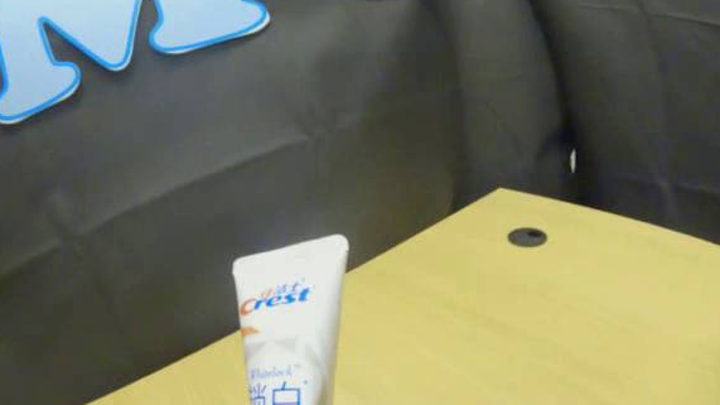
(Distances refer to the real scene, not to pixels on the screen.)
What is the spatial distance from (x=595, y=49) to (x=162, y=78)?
0.80 m

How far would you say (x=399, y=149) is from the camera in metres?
0.68

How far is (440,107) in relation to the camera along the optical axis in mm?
711

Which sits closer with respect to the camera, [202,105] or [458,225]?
[202,105]

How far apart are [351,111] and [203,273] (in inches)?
14.10

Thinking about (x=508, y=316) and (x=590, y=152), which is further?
(x=590, y=152)

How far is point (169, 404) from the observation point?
13.76 inches

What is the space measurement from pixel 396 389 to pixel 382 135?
45.5 centimetres

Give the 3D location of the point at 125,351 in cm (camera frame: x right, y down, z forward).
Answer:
(-31.9, 22.4, 44.0)

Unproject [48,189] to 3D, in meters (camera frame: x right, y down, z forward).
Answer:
(-0.377, -0.036, 0.384)

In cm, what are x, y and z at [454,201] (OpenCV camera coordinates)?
(18.3, -0.7, 75.9)

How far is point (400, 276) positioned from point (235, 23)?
47.8 centimetres

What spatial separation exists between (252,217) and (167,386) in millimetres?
282

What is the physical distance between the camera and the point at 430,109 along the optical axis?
701mm

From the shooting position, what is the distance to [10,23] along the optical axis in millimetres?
324

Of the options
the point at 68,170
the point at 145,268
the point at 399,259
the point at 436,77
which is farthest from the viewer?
the point at 436,77

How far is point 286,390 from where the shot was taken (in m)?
0.11

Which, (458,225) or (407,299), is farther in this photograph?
(458,225)

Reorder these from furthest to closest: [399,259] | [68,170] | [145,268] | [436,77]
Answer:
[436,77]
[399,259]
[145,268]
[68,170]

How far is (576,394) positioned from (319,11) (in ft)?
2.18

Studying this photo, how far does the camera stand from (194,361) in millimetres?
421

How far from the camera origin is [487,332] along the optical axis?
396 millimetres

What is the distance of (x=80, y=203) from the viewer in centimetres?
40.8
